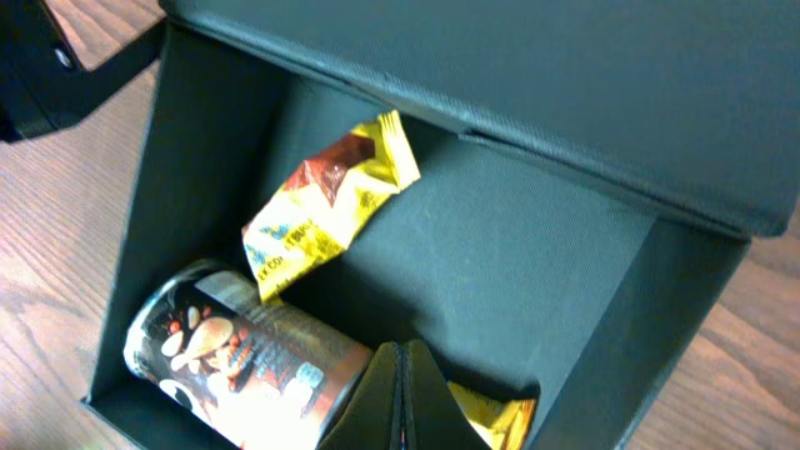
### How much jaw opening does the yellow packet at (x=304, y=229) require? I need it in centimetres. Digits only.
4.0

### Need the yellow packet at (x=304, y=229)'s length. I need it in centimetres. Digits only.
9.8

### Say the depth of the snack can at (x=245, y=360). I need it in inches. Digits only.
6.6

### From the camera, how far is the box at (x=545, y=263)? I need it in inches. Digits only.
7.3

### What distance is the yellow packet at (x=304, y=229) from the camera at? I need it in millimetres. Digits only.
193

